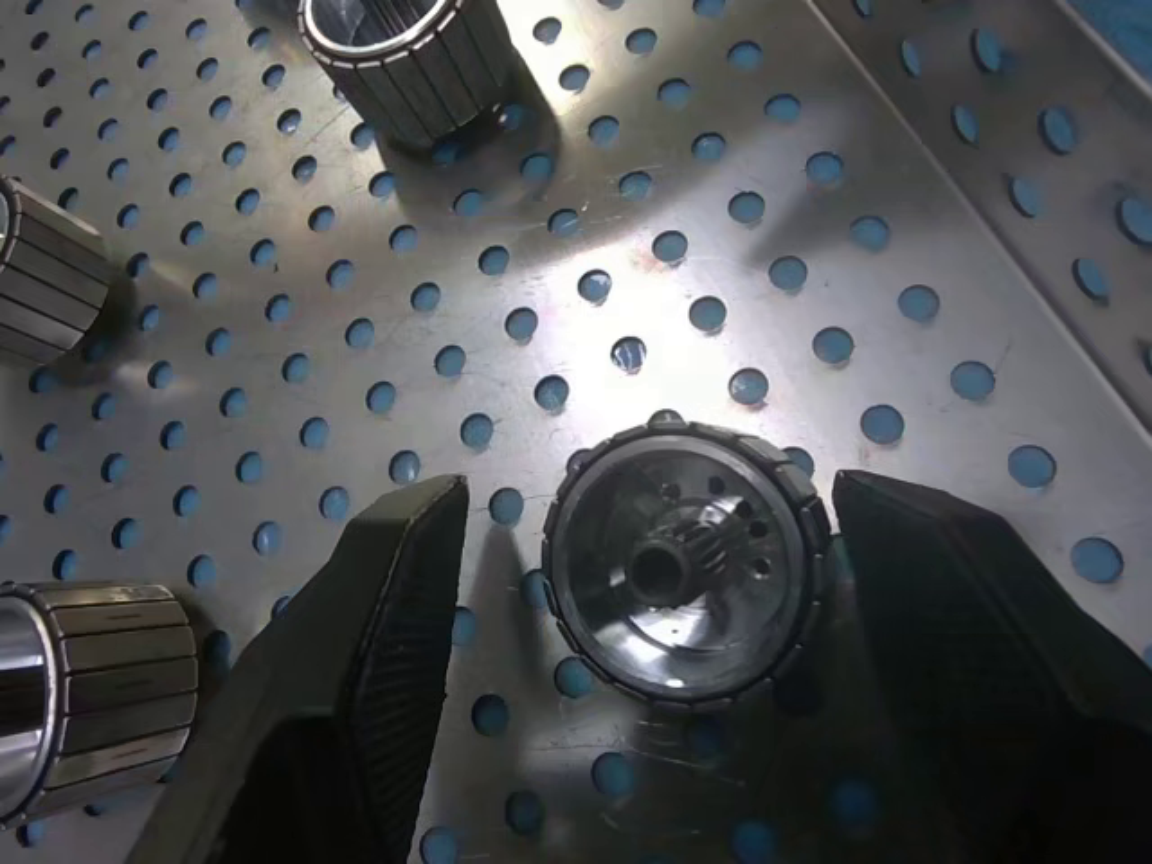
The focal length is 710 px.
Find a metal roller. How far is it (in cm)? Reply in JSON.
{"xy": [98, 657], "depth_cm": 10.6}
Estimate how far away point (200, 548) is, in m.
0.13
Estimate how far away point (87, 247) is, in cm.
14.7
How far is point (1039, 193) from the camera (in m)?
0.10
